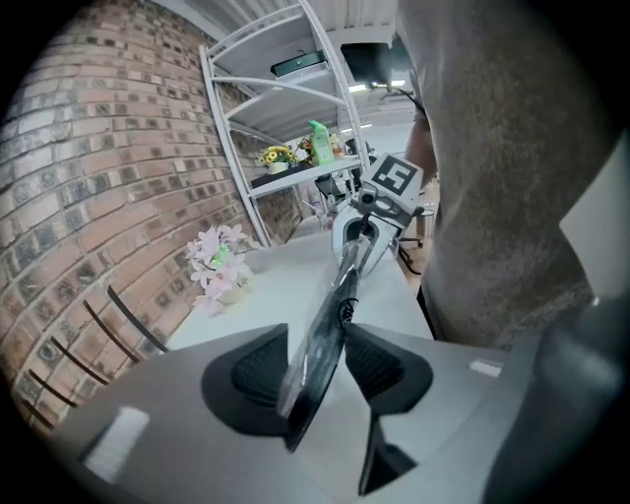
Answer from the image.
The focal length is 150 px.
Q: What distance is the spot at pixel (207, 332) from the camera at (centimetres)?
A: 29.0 centimetres
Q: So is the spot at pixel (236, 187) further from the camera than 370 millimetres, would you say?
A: yes
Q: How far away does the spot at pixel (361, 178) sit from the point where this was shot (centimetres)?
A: 20.9 centimetres
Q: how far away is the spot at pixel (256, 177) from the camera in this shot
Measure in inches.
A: 34.6 inches
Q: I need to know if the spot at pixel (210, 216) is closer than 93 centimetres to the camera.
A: yes
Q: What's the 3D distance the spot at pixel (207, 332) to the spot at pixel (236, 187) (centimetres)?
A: 67.1 centimetres
